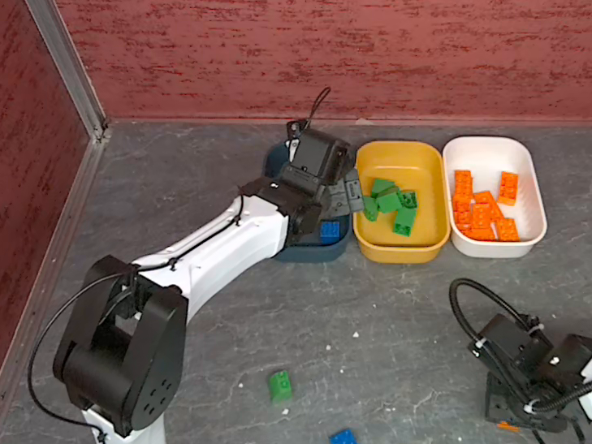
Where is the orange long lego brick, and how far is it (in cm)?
(505, 230), 104.6 cm
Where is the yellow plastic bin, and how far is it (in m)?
(416, 167), 1.139 m
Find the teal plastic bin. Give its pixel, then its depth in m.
(312, 239), 1.020 m
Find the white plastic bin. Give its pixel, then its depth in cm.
(488, 158), 112.5 cm
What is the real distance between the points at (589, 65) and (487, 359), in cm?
69.3
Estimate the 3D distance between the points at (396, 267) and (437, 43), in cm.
42.4
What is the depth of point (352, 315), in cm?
96.5
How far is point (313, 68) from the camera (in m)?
1.158
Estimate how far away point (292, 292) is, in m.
0.992
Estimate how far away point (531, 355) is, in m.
0.687
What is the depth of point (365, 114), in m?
1.266
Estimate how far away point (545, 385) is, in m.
0.626
